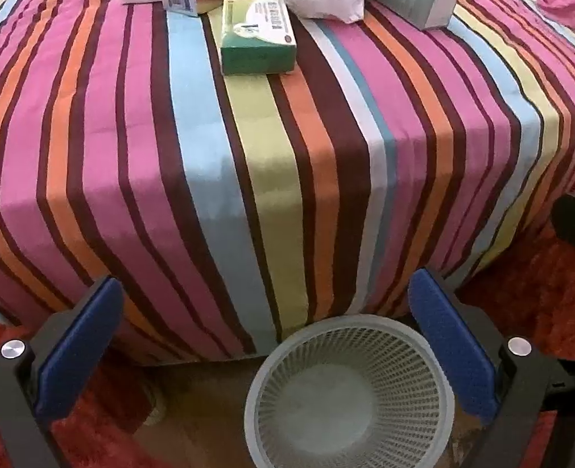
Along the viewing direction, how far away is the green box near column 257, row 36 (millimeters)? Tell me briefly.
The depth of the green box near column 257, row 36 is 210 millimeters.
Along the viewing direction, how far away is the striped cover near column 174, row 130 (millimeters)? Tell me briefly.
The depth of the striped cover near column 174, row 130 is 210 millimeters.
Along the viewing direction, how far away is the surface at column 479, row 60 (millimeters)? Tell me briefly.
The depth of the surface at column 479, row 60 is 260 millimeters.
